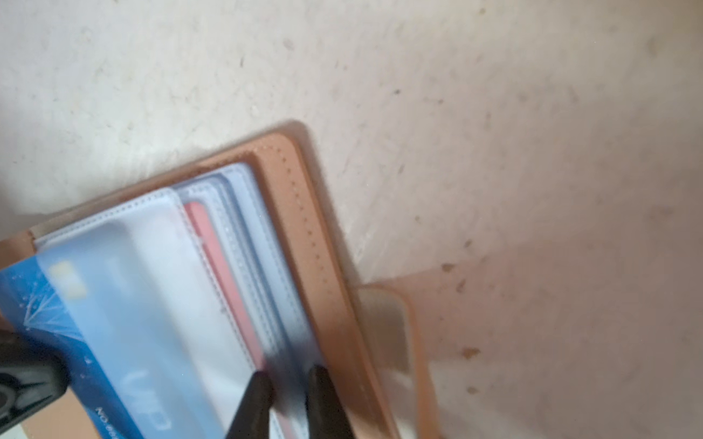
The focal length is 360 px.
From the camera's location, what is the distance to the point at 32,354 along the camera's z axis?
103 millimetres

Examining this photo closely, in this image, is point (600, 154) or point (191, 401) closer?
point (600, 154)

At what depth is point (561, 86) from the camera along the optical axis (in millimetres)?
72

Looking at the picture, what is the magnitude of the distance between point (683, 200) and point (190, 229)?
99 millimetres

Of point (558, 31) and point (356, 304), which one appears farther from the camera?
point (356, 304)

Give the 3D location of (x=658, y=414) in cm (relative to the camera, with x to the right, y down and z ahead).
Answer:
(6.2, 3.7, 8.9)

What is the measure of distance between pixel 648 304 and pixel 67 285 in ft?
0.457

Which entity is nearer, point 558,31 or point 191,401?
point 558,31

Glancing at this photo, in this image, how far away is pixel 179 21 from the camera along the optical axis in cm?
7.8

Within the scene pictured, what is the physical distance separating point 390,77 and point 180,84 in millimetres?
52

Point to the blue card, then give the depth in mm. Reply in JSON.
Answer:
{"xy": [45, 303], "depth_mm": 99}

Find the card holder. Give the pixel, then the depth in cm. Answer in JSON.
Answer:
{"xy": [314, 252], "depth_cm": 8.8}

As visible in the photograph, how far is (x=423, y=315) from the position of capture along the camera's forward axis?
93mm

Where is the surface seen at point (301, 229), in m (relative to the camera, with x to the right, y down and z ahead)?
(-0.012, 0.002, 0.087)

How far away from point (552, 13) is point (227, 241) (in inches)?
3.11

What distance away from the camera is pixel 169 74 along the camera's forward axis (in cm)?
8.3

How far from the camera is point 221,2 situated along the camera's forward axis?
75mm

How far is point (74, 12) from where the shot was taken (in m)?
0.082

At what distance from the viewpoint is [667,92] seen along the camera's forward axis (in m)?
0.070
